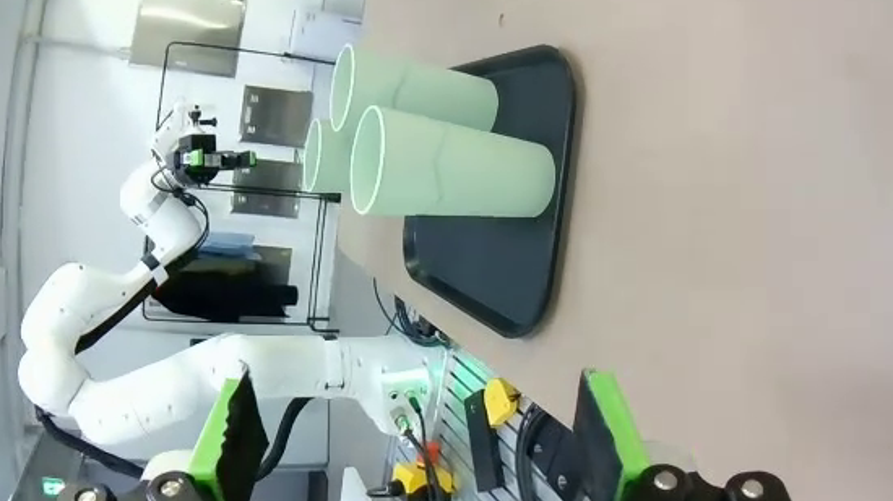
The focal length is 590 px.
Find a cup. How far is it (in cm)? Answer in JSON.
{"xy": [414, 164], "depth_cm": 43.2}
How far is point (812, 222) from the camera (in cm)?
26.1
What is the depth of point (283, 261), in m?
4.227
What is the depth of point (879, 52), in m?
0.219
